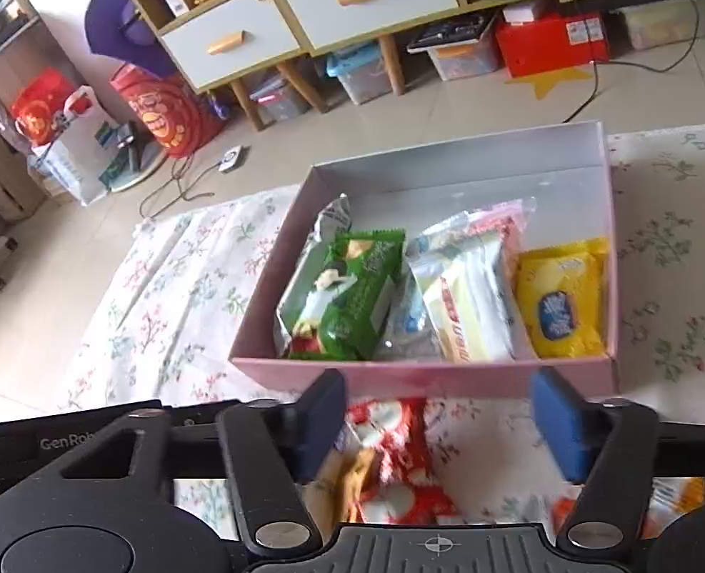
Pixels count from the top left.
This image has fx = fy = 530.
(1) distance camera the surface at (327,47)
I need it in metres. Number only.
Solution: 1.156
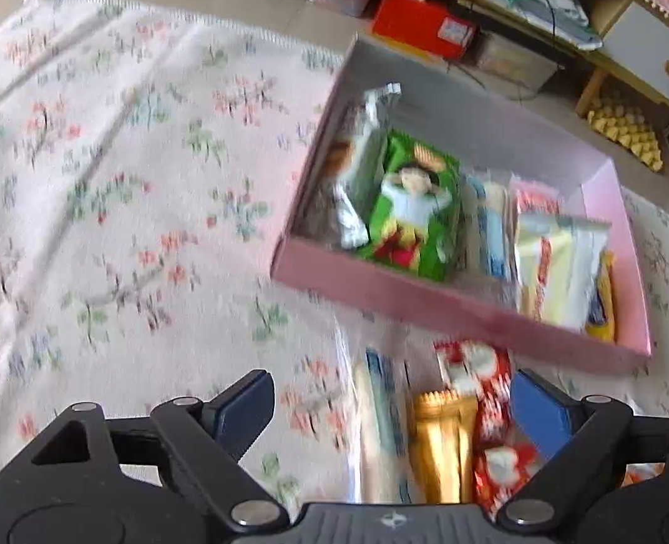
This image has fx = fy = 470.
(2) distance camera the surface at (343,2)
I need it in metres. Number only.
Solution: 0.988
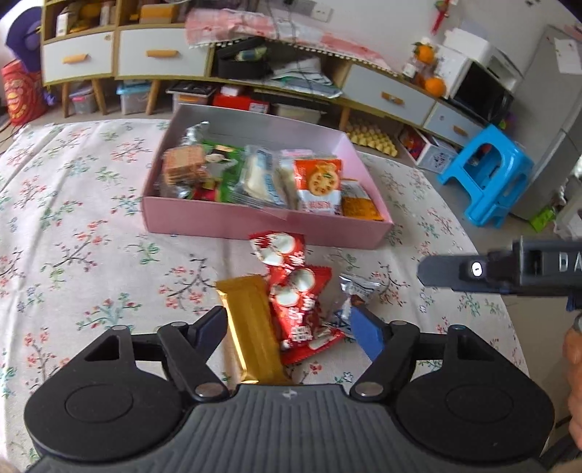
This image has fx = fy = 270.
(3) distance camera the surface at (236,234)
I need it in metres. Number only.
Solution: 0.254
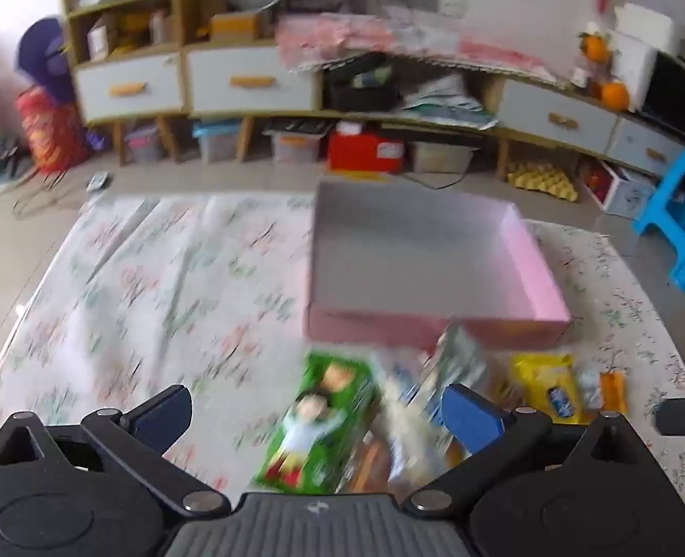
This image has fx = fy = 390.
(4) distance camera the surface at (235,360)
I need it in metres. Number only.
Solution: 0.301
